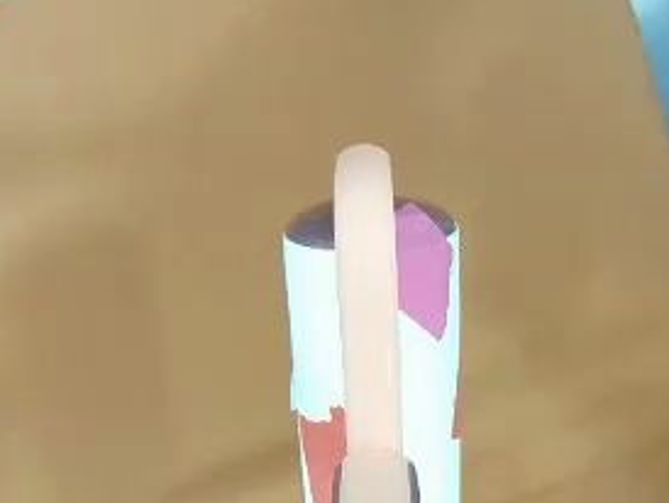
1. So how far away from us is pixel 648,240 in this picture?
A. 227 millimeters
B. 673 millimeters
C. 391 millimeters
C.
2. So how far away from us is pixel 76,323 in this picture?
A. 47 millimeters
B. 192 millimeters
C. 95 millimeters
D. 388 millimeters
D.
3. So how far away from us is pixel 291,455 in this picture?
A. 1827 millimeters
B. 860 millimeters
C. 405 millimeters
C.
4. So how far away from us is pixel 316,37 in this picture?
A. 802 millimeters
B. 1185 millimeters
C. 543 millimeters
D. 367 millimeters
D.
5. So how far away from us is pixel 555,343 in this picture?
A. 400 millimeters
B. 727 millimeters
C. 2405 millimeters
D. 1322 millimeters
A.
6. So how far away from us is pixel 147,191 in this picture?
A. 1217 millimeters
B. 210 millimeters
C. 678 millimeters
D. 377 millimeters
D.
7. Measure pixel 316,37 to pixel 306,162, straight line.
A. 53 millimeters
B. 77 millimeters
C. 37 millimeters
A.
